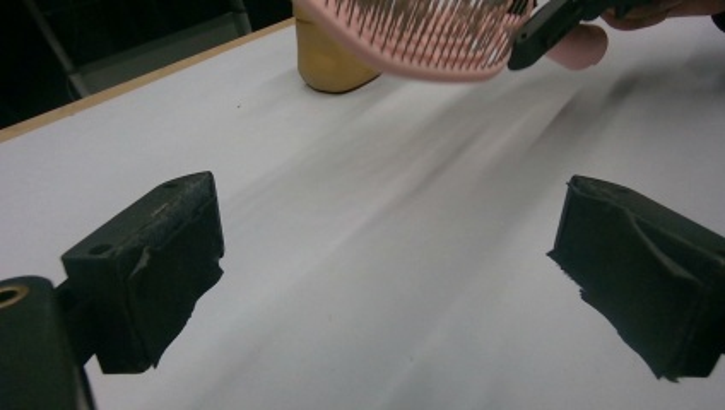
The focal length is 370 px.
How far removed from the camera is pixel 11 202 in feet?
0.841

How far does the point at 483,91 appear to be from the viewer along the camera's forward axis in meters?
0.308

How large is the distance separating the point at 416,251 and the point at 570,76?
0.779 ft

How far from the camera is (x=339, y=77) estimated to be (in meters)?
0.316

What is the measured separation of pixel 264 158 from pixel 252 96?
11.2 centimetres

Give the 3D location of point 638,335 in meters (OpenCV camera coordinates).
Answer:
(0.053, 0.025, 0.071)

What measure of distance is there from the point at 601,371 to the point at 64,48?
69.52 inches

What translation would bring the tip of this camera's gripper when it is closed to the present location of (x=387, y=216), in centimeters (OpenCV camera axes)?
(0.4, 0.4, 9.5)

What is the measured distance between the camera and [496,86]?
1.026ft

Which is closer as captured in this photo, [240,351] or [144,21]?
[240,351]

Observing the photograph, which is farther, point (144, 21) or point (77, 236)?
point (144, 21)

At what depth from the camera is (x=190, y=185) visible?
0.280ft

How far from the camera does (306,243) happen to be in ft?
0.646

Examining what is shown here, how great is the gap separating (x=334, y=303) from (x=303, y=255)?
35 millimetres

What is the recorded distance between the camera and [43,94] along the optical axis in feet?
4.362

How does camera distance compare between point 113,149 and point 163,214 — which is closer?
point 163,214

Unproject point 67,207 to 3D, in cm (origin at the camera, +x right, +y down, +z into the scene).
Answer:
(-19.6, 0.1, 24.4)

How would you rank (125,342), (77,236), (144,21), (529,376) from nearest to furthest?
(125,342)
(529,376)
(77,236)
(144,21)

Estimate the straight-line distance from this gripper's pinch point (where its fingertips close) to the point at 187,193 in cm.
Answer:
5.7

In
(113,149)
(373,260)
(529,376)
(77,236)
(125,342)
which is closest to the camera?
(125,342)

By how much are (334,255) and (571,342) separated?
0.110 metres

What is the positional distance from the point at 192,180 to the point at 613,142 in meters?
0.253

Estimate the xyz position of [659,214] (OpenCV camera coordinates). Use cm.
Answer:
(5.8, 0.2, 7.2)

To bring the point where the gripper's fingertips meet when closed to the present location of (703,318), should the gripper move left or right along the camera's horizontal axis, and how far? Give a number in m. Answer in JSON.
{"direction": "right", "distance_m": 0.045}

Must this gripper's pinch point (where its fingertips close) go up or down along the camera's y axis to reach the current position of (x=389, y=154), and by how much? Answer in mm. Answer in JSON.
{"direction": "up", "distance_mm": 36}

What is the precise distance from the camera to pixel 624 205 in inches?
2.93

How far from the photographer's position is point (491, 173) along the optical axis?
22.6cm
